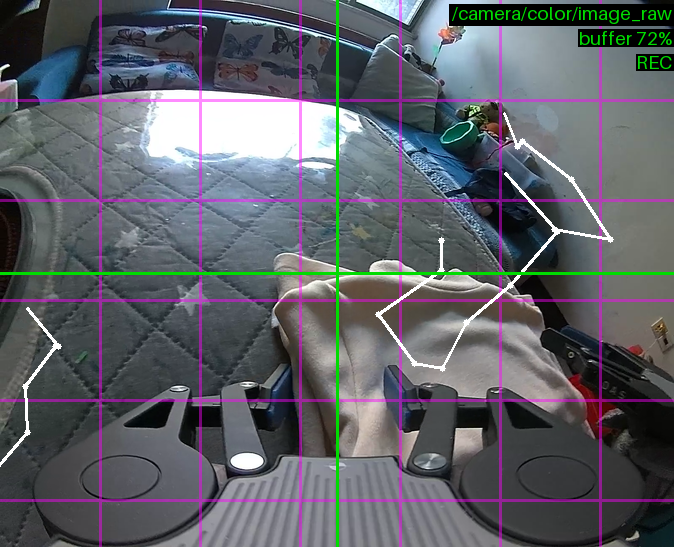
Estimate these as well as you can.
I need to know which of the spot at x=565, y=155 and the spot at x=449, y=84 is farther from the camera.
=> spot at x=449, y=84
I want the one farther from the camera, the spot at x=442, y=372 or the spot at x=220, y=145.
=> spot at x=220, y=145
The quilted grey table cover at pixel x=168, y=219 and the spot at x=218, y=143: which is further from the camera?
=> spot at x=218, y=143
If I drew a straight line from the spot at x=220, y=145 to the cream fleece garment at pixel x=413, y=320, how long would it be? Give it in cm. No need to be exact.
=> 27
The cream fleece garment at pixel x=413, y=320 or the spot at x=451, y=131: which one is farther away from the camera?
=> spot at x=451, y=131
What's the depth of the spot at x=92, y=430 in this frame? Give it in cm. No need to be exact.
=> 11
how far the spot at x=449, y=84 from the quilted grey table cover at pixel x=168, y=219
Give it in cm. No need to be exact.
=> 256
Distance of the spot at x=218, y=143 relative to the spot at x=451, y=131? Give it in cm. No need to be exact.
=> 188
